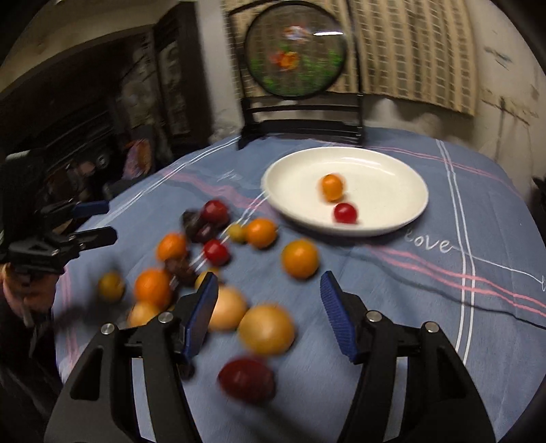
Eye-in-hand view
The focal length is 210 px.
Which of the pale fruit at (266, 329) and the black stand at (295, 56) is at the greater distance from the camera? The black stand.
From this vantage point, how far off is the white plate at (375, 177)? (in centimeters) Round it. 33 centimeters.
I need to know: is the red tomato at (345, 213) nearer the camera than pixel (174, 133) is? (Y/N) Y.
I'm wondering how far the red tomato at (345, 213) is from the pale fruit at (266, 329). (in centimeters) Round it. 15 centimeters.
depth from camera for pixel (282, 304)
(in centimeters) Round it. 19 centimeters.
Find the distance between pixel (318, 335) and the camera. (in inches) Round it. 6 inches.
